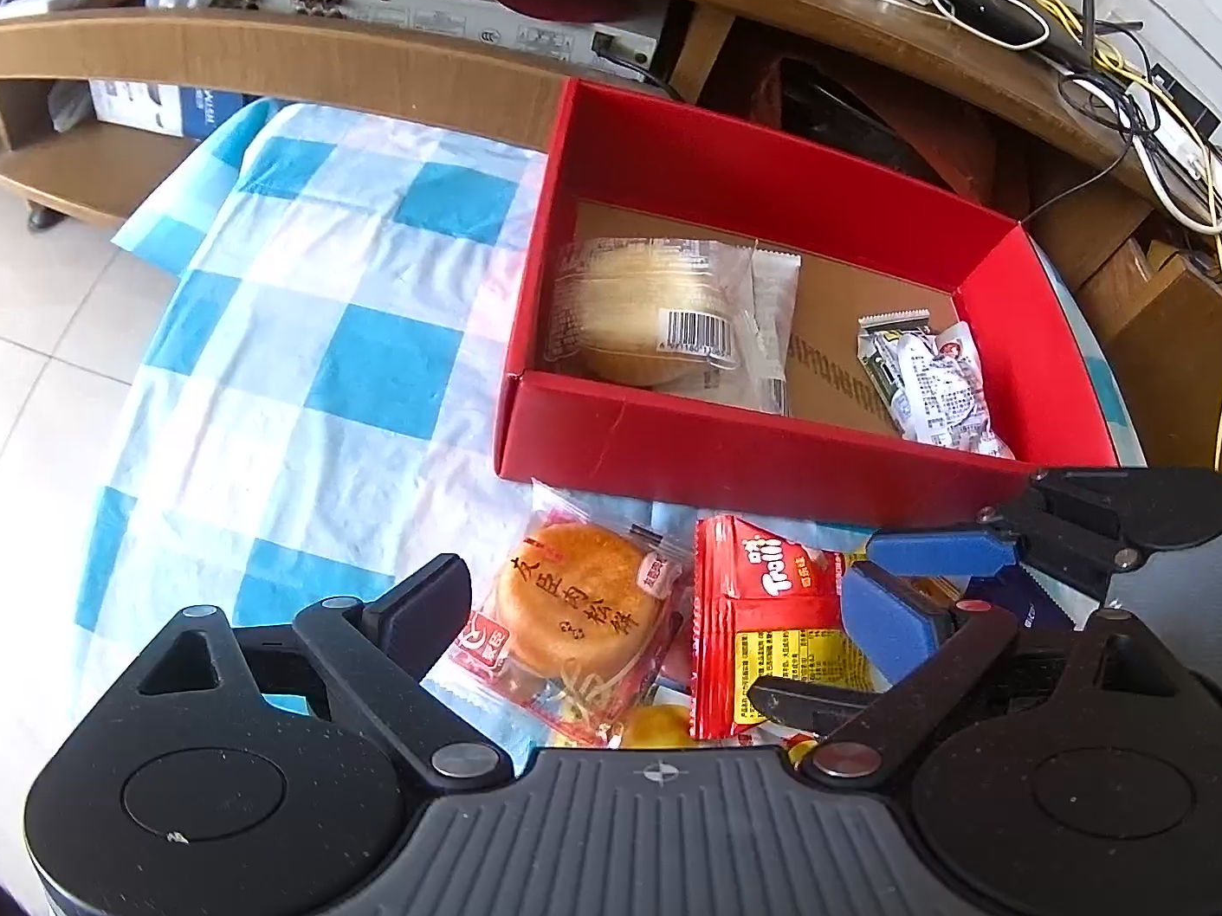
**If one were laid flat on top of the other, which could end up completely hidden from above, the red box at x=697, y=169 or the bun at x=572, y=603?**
The bun.

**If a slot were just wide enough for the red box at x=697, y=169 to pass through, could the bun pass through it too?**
Yes.

